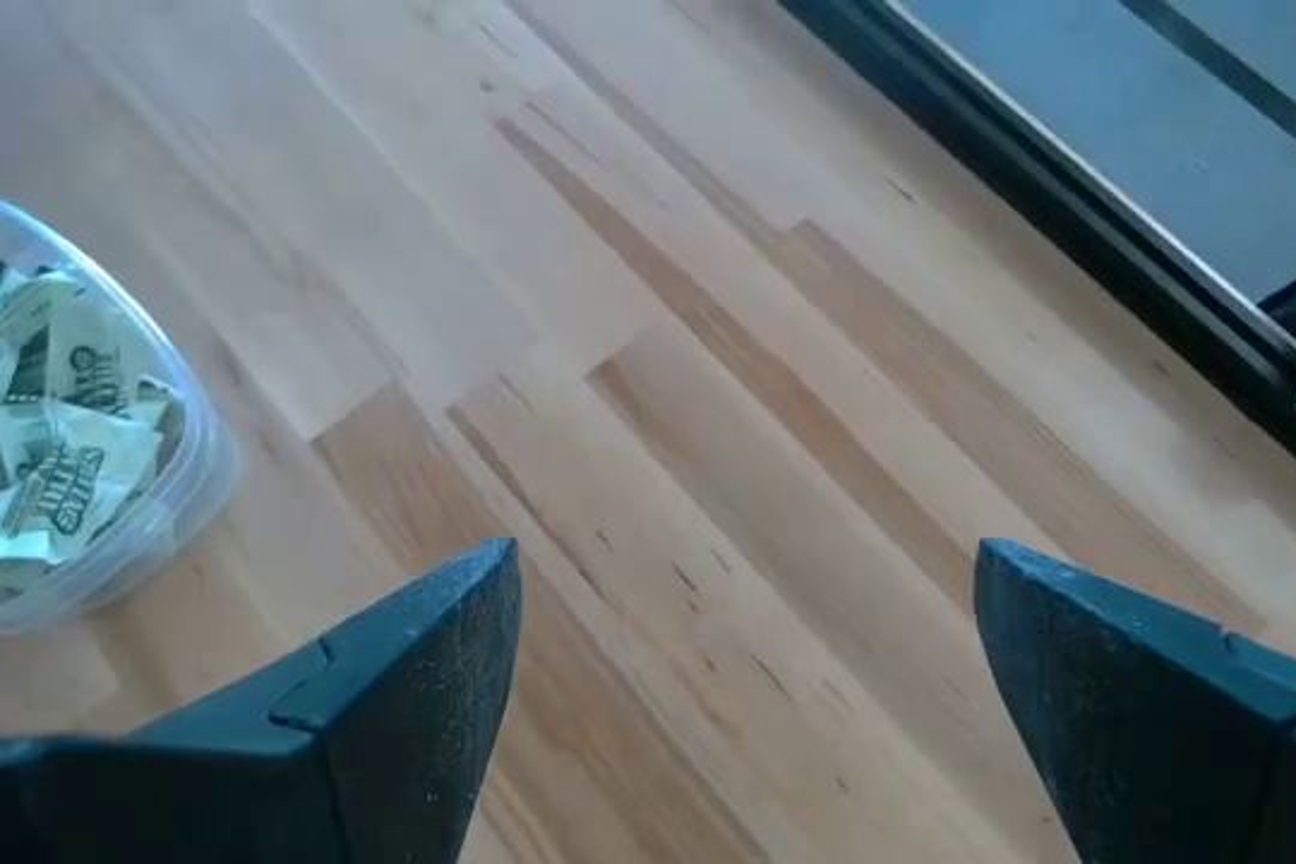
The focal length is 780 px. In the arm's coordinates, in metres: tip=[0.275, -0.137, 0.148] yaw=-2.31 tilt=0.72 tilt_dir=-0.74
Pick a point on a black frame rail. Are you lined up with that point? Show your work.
Black frame rail: at (1208, 322)
Where the gripper would land if it went straight down: (715, 659)
Error right in the image ≈ 0.186 m
Error up in the image ≈ 0.122 m
Image right, in the arm's axes = (cos(yaw), sin(yaw)) = (cos(-2.31), sin(-2.31)) = (-0.674, -0.739)
Image up, in the arm's axes = (-sin(yaw), cos(yaw)) = (0.739, -0.674)
Move = error right × image right + error up × image up = 0.186 × (-0.674, -0.739) + 0.122 × (0.739, -0.674) = (-0.035, -0.220) m
New position = tip + move = (0.275, -0.137) + (-0.035, -0.220) = (0.240, -0.357) m
Distance to move = √((-0.035)² + (-0.220)²) = 0.223 m
Lined up (within 0.02 m)? 0.223 ≥ 0.02, so no
